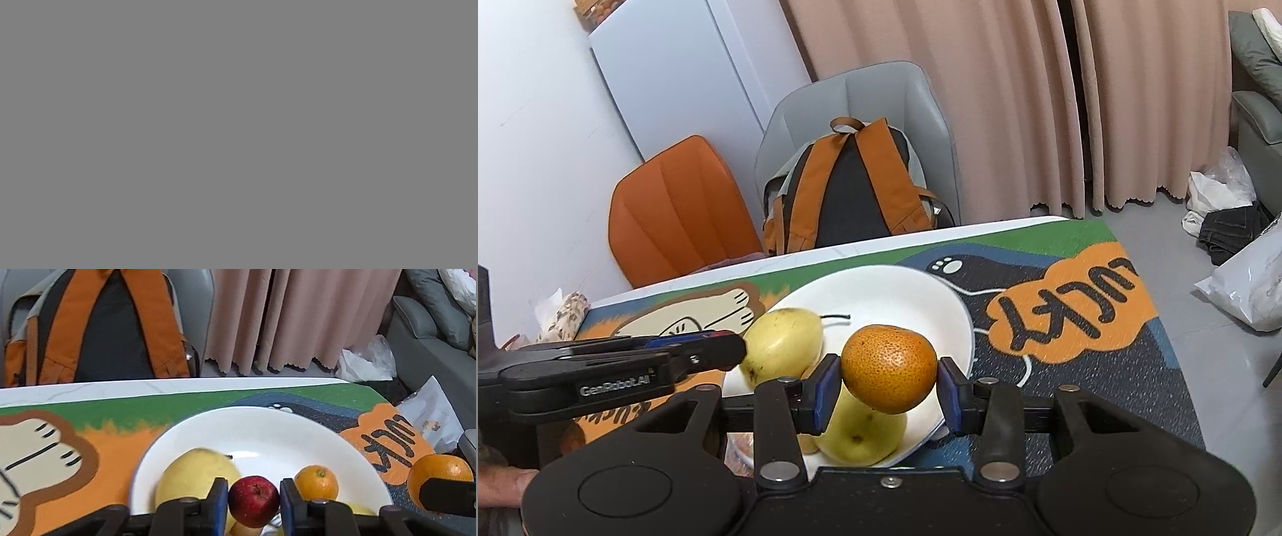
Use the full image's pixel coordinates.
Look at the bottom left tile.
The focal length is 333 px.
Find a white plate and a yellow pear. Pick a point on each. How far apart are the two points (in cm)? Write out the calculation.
White plate: pixel (259, 425), depth ≈ 31.4 cm
Yellow pear: pixel (197, 475), depth ≈ 20.8 cm
Difference in the image plane ≈ 5.0 cm
Depth difference = 31.4 - 20.8 = 10.6 cm
Distance = √(difference in the image plane² + depth difference²) = √(5.0² + 10.6²) = 11.7 cm
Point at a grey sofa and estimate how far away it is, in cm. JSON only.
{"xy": [428, 307], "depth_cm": 173.1}
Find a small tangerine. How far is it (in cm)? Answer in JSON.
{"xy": [316, 481], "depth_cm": 26.1}
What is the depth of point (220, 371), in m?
1.77
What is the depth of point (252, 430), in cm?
31.2
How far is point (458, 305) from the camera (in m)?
1.66
